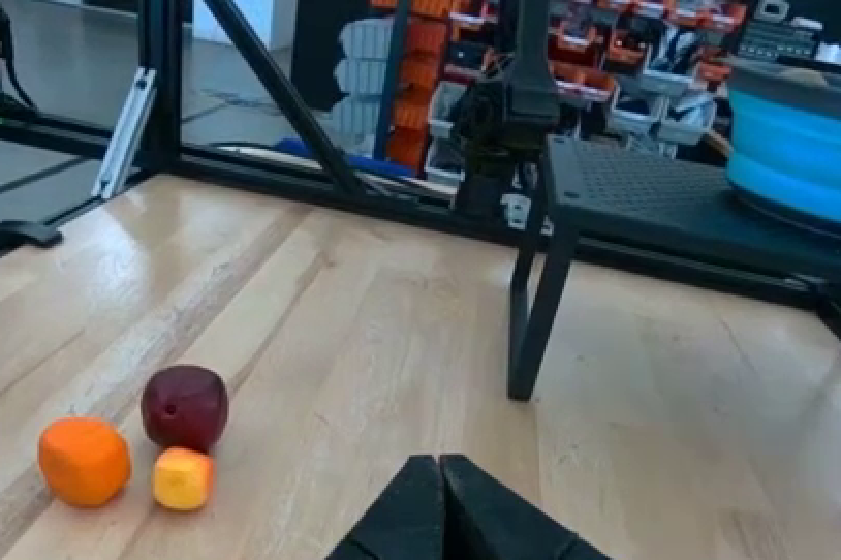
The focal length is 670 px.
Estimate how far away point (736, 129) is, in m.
0.444
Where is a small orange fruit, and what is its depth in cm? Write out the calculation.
Position in the image: (83, 447)
Opposite edges: (40, 462), (129, 462)
Apparent size = 129 − 40 = 89 px
Real size ≈ 3.9 cm
Distance = focal length × real size / apparent size = 670 × 3.9 / 89 = 29.4 cm
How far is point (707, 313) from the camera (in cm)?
65.3
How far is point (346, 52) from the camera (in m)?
2.706
